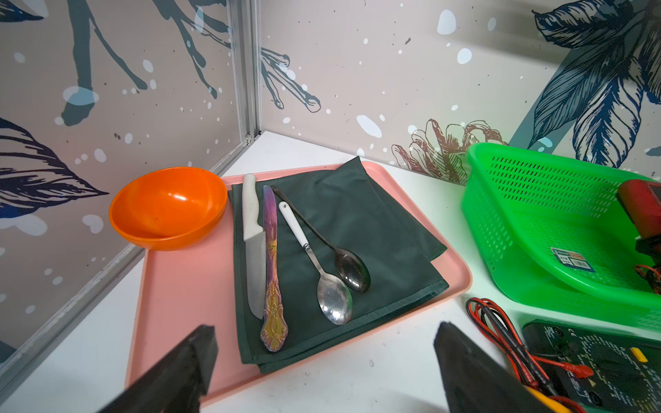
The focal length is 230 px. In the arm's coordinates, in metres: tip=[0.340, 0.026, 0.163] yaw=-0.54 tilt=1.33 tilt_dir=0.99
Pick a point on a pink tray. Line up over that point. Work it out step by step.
Pink tray: pixel (187, 284)
Where the gripper would land: (297, 411)
Offset right in the picture ≈ -0.128 m
Offset up in the picture ≈ 0.096 m
Picture right, in the arm's axes = (cos(yaw), sin(yaw)) = (cos(-0.54), sin(-0.54)) = (0.858, -0.514)
Picture up, in the arm's axes = (-sin(yaw), cos(yaw)) = (0.514, 0.858)
Move = offset right × picture right + offset up × picture up = -0.128 × (0.858, -0.514) + 0.096 × (0.514, 0.858) = (-0.060, 0.148) m
Target = tip + move = (0.340, 0.026) + (-0.060, 0.148) = (0.280, 0.174) m
Length of the move = √((-0.060)² + 0.148²) = 0.160 m
Lined up to begin with (within 0.02 m)? 0.160 ≥ 0.02, so no
